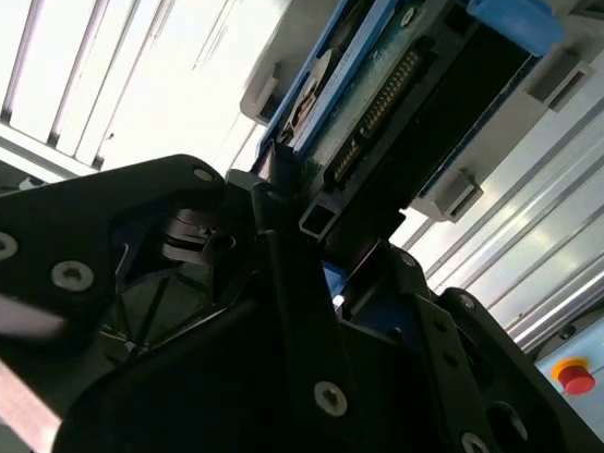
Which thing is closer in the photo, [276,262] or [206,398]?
[206,398]

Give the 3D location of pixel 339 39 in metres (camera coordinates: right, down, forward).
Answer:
(0.016, -0.078, 0.179)

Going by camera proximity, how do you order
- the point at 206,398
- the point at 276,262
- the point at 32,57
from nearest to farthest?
the point at 206,398 → the point at 276,262 → the point at 32,57

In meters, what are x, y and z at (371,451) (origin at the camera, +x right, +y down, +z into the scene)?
(0.011, 0.035, 0.068)

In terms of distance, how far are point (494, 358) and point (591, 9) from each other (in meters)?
0.30

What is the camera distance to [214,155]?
1.197ft

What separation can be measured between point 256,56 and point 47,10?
0.16m

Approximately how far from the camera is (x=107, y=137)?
0.36 metres

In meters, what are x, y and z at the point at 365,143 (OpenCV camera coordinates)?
(0.016, -0.022, 0.112)

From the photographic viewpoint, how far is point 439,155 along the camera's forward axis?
0.11 metres

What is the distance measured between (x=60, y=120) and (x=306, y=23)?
0.22 metres

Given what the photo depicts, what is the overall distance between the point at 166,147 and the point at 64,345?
31.9 centimetres

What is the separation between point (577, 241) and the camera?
0.41 metres

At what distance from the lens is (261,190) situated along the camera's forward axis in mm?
117

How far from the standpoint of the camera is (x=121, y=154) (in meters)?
0.36

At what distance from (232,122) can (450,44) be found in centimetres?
27.0

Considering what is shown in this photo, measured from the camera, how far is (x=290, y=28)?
0.995 ft

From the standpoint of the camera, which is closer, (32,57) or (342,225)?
(342,225)

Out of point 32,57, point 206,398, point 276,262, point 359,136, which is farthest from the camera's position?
point 32,57

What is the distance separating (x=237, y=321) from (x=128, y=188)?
1.49 inches

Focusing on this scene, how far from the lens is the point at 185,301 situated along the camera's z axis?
59.23 inches

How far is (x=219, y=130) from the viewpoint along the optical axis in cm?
35.3

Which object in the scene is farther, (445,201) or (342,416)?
(445,201)
